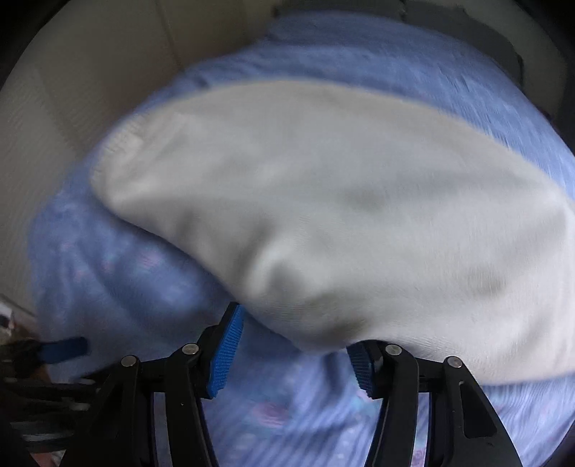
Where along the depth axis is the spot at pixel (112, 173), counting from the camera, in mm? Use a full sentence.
The spot at pixel (112, 173) sits 191 mm from the camera.
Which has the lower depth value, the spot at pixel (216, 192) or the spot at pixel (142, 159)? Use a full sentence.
Of the spot at pixel (216, 192) and the spot at pixel (142, 159), the shallower in depth is the spot at pixel (216, 192).
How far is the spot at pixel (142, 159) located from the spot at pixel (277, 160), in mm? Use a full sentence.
The distance from the spot at pixel (142, 159) to the spot at pixel (277, 160) is 163 mm.
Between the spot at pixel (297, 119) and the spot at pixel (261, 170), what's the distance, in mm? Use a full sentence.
The spot at pixel (297, 119) and the spot at pixel (261, 170) are 70 mm apart.
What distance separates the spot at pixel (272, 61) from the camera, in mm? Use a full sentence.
The spot at pixel (272, 61) has a depth from the camera of 388 mm.
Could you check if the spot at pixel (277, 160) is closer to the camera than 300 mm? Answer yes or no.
Yes
